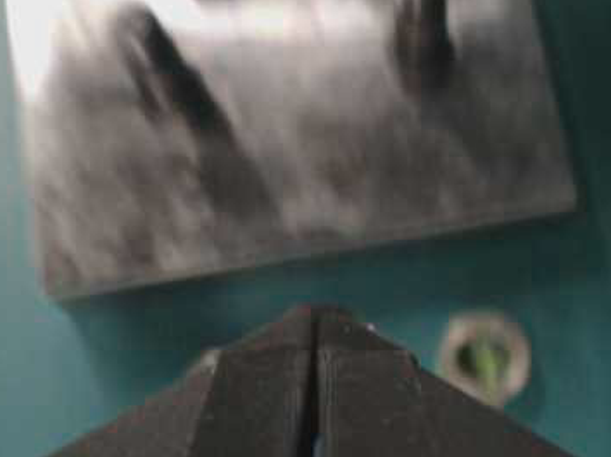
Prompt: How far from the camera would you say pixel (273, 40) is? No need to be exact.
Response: 13 in

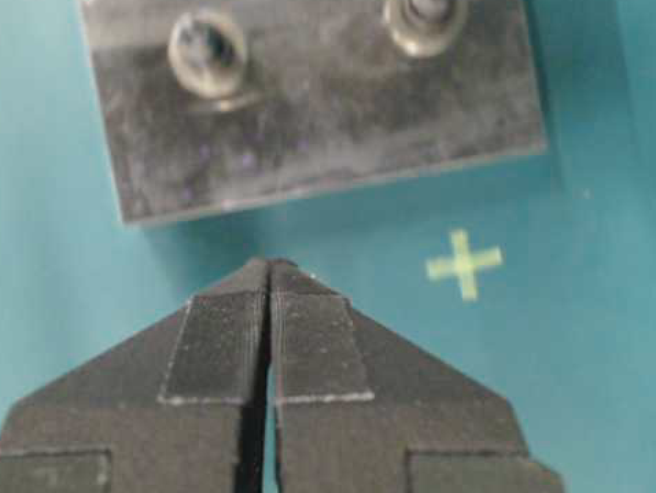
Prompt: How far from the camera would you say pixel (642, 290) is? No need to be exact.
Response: 13 in

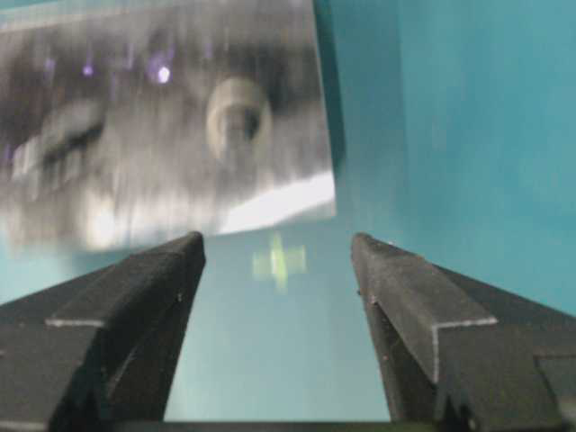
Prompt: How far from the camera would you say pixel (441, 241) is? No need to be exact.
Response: 12 in

